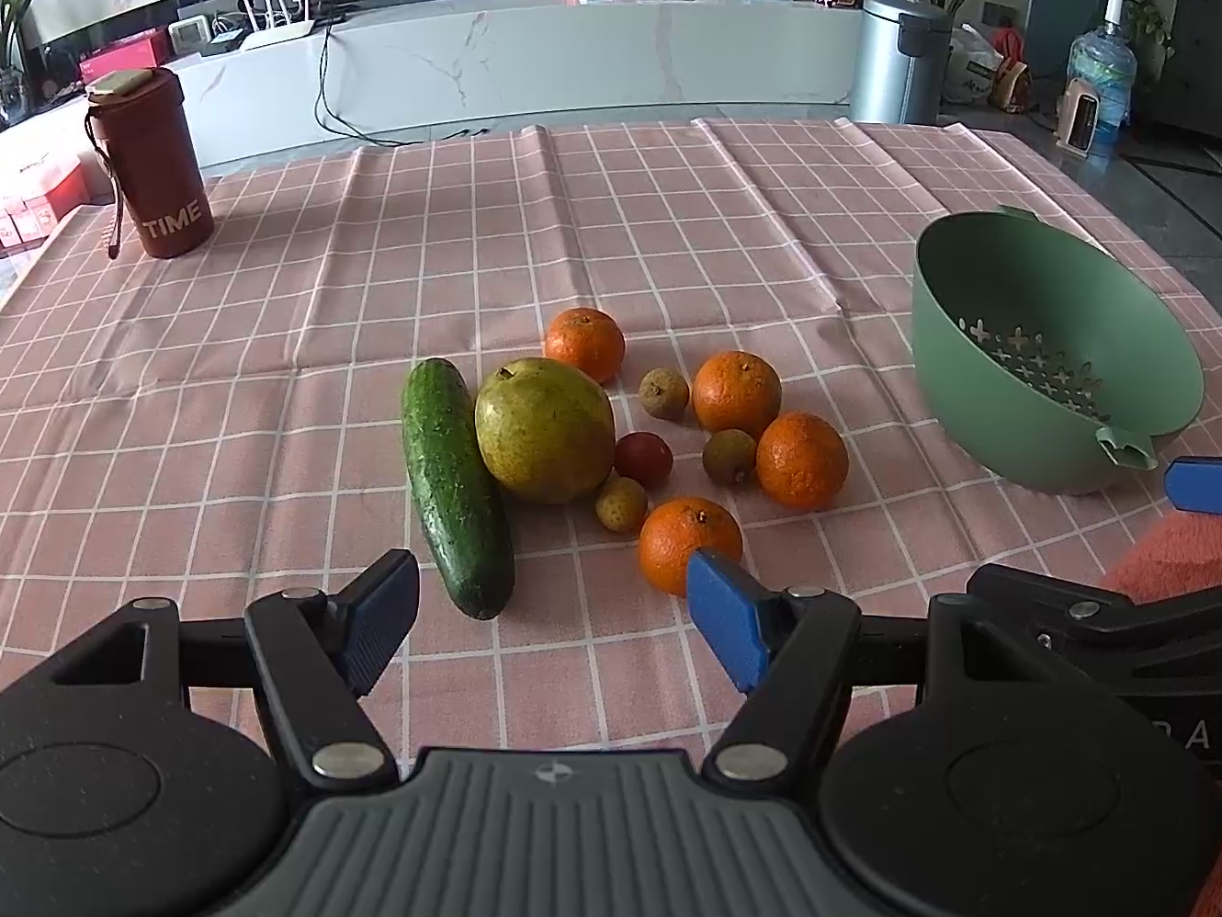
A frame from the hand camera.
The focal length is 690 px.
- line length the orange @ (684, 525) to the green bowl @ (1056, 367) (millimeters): 312
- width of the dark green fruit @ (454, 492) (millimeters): 37
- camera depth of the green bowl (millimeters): 372
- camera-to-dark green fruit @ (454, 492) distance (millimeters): 288
